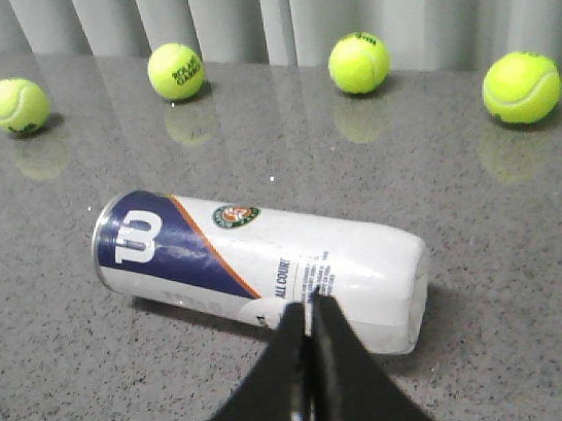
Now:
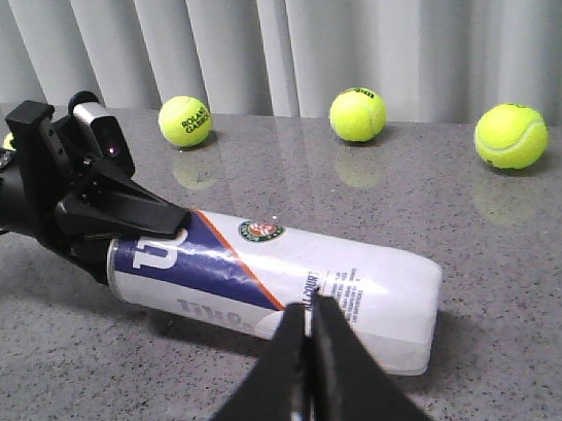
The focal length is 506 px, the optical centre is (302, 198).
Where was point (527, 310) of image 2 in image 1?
[535, 279]
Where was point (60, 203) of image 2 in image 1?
moved
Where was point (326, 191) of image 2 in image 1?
[326, 150]
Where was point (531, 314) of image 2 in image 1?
[539, 283]
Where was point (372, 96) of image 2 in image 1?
[374, 42]
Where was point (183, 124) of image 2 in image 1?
[174, 75]
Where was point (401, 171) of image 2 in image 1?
[405, 126]
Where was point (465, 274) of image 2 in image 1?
[471, 240]
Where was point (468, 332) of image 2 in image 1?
[473, 304]
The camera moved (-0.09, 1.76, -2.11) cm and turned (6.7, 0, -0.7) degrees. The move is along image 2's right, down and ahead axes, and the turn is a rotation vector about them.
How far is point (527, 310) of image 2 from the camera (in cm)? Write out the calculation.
Same point in image 1: (535, 279)
Lens distortion: small
With the camera's turn undone = (535, 279) rotated by (-6.7, 0, 0.7) degrees = (540, 344)
Disparity in y = 344 − 310 = 34 px
Pixels from centre = 344 − 198 = 146 px
Depth = (focal length × move down − pixels from centre × move ahead) / disparity = (506 × 1.76 − 146 × (-2.11)) / 34 = (890.56 − (-308.06)) / 34 = 1198.62 / 34 = 35.3 cm
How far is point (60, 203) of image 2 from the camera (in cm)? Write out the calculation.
Same point in image 1: it moved, so can't triangulate
Depth ≈ 33.3 cm
